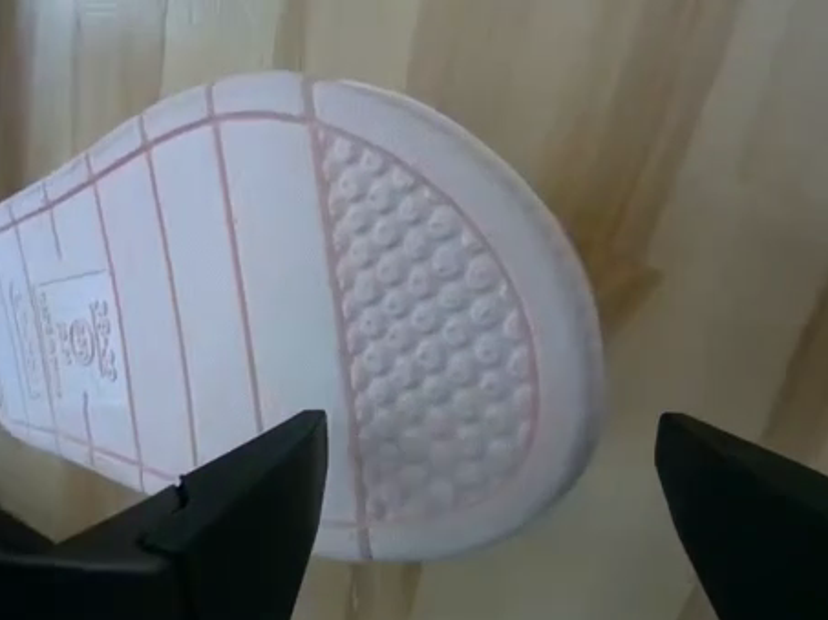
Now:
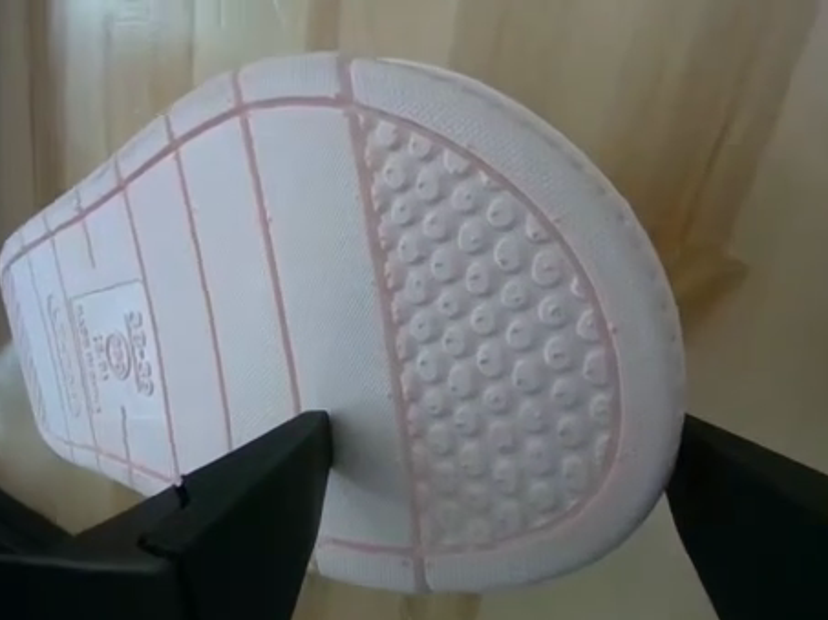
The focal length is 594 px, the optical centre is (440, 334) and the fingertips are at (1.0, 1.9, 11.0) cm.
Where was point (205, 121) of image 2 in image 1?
[178, 127]
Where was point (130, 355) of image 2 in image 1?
[94, 342]
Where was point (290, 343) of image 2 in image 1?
[251, 334]
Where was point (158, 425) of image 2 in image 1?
[120, 410]
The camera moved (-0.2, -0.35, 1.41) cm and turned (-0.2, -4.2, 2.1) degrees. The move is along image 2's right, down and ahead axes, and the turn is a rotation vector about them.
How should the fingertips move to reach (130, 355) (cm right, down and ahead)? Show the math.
Same point in image 1: (94, 342)
Lens distortion: small
Corrected for the turn = (94, 342) rotated by (0.2, 4.2, -2.1) degrees = (150, 351)
Disparity in x = 150 - 130 = 20 px
Pixels from centre = 150 - 440 = -290 px
Depth = (focal length · move right - pixels from centre · move ahead) / disparity = (594 · (-0.2) - (-290) · 1.41) / 20 = (-118.8 - (-408.9)) / 20 = 290.1 / 20 = 14.5 cm
Right of the camera = (x - centre x) · depth / focal length = (130 - 440) · 14.5 / 594 = -7.6 cm
Down from the camera = (y - centre y) · depth / focal length = (355 - 334) · 14.5 / 594 = 0.5 cm
From the fingertips = (right, down, depth) - fingertips = (-7.6, 0.5, 14.5) - (1.0, 1.9, 11.0) = (-8.6, -1.4, 3.5) cm
Is that point where the fingertips would close? no
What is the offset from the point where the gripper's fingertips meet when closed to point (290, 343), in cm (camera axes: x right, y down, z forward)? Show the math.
Same point in image 1: (251, 334)
Lens distortion: small
Corrected for the turn = (251, 334) rotated by (0.2, 4.2, -2.1) degrees = (298, 338)
Disparity in x = 298 - 290 = 8 px, too small to triangulate
Depth by eye ≈ 11.2 cm
Right of the camera = (x - centre x) · depth / focal length = (290 - 440) · 11.2 / 594 = -2.8 cm
Down from the camera = (y - centre y) · depth / focal length = (343 - 334) · 11.2 / 594 = 0.2 cm
From the fingertips = (right, down, depth) - fingertips = (-2.8, 0.2, 11.2) - (1.0, 1.9, 11.0) = (-3.8, -1.7, 0.2) cm
Is that point where the fingertips would close? maybe
